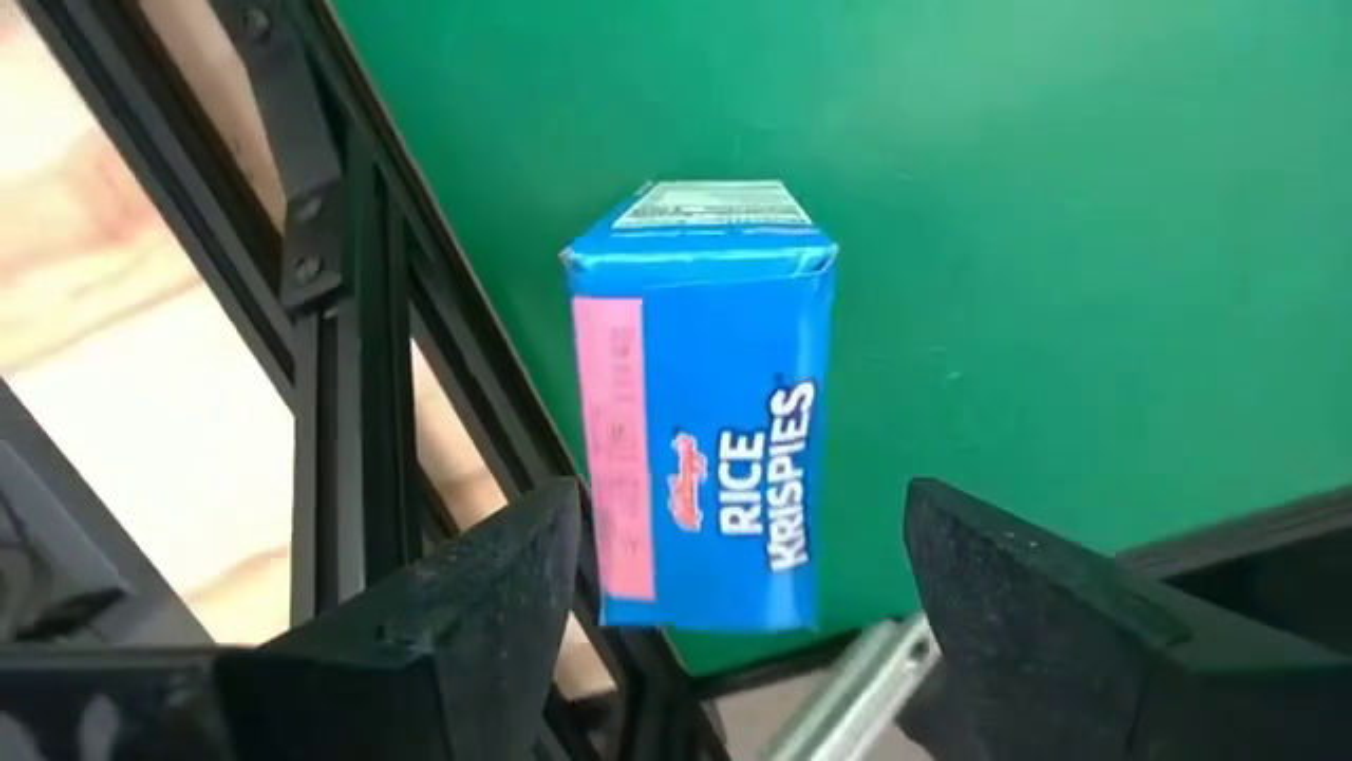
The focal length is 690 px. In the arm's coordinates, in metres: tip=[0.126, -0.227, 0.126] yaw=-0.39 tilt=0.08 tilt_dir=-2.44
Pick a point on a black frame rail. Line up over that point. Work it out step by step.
Black frame rail: at (362, 318)
Where the gripper would land: (741, 461)
Error right in the image ≈ -0.097 m
Error up in the image ≈ 0.007 m
Image right, in the arm's axes = (cos(yaw), sin(yaw)) = (cos(-0.39), sin(-0.39)) = (0.925, -0.380)
Image up, in the arm's axes = (-sin(yaw), cos(yaw)) = (0.380, 0.925)
Move = error right · image right + error up · image up = -0.097 · (0.925, -0.380) + 0.007 · (0.380, 0.925) = (-0.087, 0.043) m
Target = tip + move = (0.126, -0.227) + (-0.087, 0.043) = (0.039, -0.184) m
Length of the move = √((-0.087)² + 0.043²) = 0.097 m
Lined up already (within 0.02 m)? 0.097 ≥ 0.02, so no
